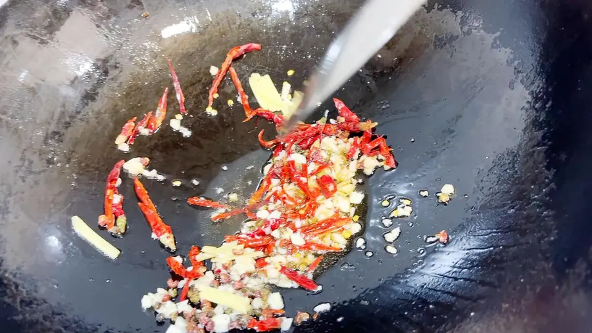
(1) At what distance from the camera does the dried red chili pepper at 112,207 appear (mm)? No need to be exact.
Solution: 341 millimetres
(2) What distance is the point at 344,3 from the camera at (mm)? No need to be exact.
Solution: 400 millimetres
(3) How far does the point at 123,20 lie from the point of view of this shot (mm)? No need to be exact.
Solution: 379 millimetres
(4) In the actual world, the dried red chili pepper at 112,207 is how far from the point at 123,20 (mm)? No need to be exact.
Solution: 126 millimetres
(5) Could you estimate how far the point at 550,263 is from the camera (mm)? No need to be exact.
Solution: 305 millimetres
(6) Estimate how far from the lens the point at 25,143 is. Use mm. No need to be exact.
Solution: 341 millimetres
